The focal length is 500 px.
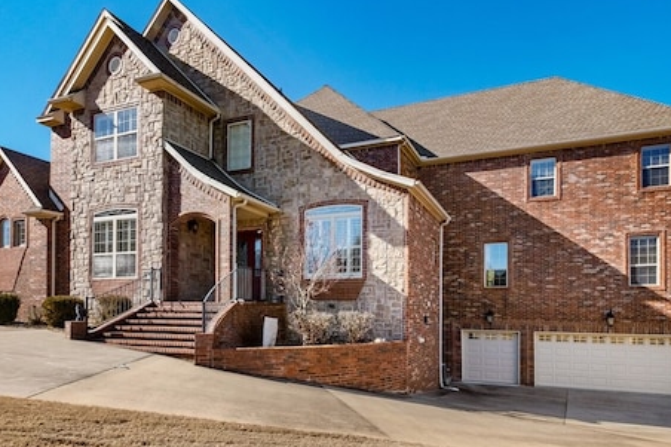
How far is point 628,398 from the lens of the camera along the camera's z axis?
14.5 metres

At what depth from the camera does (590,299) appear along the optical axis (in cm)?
1597

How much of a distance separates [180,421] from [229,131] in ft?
37.9

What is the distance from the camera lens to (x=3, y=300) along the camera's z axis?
16.3 m

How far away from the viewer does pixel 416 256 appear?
1411 cm

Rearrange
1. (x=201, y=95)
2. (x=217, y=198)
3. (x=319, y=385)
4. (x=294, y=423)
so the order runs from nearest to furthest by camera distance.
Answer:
1. (x=294, y=423)
2. (x=319, y=385)
3. (x=217, y=198)
4. (x=201, y=95)

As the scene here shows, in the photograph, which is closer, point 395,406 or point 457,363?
point 395,406

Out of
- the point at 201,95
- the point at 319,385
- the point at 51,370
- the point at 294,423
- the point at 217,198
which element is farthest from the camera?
the point at 201,95

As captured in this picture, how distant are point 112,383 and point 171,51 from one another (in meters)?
12.7

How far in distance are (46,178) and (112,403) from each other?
1494 centimetres

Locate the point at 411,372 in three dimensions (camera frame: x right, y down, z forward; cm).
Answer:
(198, 383, 1312)

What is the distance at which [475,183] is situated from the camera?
58.2 ft

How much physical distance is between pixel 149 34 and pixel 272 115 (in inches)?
239

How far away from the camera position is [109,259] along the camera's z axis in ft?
51.4

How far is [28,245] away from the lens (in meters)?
17.9

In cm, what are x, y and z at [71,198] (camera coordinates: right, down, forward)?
(-873, -85, 1651)

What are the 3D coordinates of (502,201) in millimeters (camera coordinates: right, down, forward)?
(5784, -787, 17329)

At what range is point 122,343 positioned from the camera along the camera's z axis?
12.5 m

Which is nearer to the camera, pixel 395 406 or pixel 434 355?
pixel 395 406

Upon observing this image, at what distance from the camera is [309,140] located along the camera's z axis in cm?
1513

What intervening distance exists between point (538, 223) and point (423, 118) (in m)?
6.71

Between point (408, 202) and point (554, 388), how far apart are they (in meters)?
8.04

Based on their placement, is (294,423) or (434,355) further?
(434,355)
